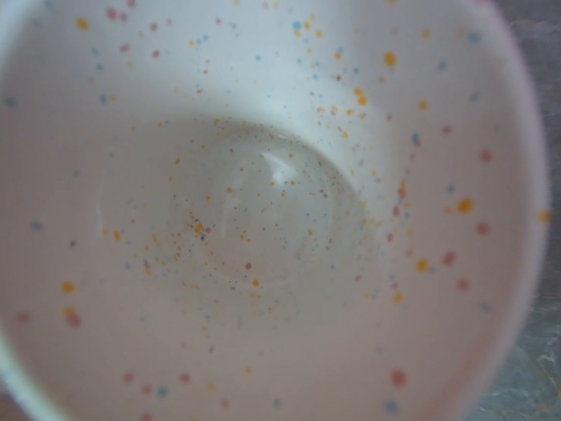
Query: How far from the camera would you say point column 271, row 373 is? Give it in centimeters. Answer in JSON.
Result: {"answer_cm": 6.7}
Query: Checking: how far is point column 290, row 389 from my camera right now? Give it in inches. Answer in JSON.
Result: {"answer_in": 2.5}
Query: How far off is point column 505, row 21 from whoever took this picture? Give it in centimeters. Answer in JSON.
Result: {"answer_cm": 17.2}
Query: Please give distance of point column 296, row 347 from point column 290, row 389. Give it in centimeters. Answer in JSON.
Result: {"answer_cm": 1.0}
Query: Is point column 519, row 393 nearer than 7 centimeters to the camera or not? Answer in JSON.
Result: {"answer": false}
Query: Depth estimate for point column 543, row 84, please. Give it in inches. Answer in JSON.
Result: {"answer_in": 6.7}
